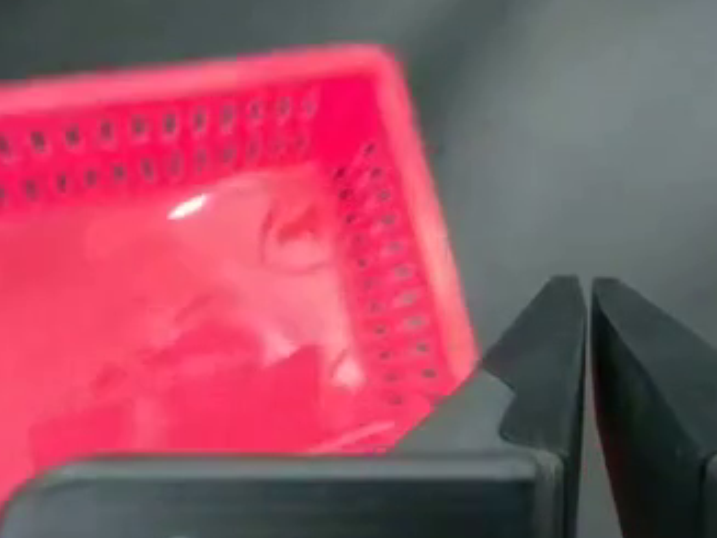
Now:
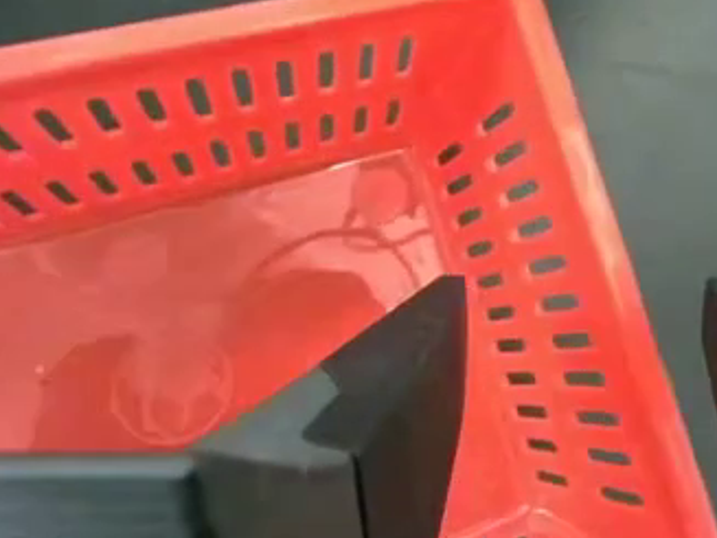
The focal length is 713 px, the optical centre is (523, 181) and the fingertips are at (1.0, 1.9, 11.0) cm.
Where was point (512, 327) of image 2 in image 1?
[384, 317]
